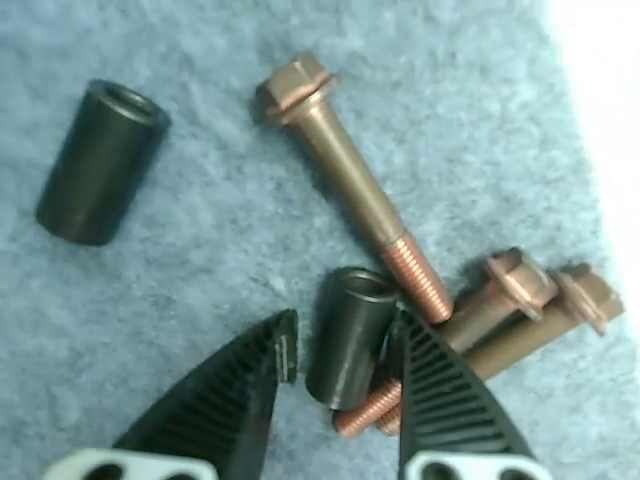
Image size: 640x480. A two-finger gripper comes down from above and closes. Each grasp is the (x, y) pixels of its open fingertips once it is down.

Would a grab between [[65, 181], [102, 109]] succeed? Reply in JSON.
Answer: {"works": false, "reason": "too_narrow"}

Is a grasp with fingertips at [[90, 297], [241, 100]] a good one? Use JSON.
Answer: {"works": false, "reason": "slips"}

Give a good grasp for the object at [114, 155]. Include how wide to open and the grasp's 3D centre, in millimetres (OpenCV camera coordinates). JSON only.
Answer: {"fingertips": [[27, 113], [189, 207]], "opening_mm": 40, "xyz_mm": [-51, -18, 106]}

